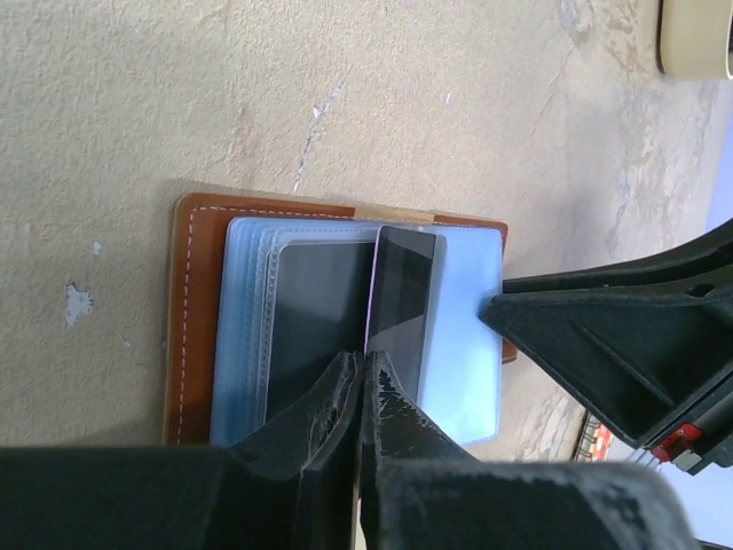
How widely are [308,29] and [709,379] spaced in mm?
176

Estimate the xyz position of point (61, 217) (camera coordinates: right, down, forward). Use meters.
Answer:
(-0.061, -0.012, 0.101)

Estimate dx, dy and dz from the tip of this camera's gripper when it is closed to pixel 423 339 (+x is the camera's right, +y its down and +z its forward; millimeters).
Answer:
(21, -3, 28)

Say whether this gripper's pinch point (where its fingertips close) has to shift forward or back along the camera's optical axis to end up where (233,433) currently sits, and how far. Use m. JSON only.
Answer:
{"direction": "back", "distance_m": 0.020}

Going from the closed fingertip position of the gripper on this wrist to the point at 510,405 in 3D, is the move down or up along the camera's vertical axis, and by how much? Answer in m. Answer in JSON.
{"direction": "down", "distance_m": 0.048}

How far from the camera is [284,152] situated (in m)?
0.14

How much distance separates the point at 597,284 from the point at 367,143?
11.6 cm

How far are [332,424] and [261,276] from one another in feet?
0.16

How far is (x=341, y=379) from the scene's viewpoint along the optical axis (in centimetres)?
11.3

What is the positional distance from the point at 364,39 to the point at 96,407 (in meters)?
0.12

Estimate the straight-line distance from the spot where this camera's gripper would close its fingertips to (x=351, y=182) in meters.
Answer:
0.06

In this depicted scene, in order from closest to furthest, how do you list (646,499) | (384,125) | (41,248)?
(646,499) → (41,248) → (384,125)

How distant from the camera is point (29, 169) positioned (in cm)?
9.6

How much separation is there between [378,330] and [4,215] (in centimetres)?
10.0

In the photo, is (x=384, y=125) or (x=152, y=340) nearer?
(x=152, y=340)

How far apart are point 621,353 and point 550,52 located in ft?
0.47

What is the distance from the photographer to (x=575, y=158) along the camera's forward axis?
273 mm

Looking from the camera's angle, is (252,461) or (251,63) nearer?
(252,461)

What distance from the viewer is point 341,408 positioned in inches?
3.83

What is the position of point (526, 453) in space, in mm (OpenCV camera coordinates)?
(104, 116, 313)

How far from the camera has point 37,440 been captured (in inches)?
4.18

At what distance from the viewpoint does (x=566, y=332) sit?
0.640 ft

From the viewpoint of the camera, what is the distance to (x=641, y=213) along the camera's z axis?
389 mm

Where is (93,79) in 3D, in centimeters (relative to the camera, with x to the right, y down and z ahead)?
(-5.5, -3.9, 10.1)

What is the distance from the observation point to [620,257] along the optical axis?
372mm

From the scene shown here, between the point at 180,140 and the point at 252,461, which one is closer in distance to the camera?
the point at 252,461

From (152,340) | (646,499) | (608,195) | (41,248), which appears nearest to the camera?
(646,499)
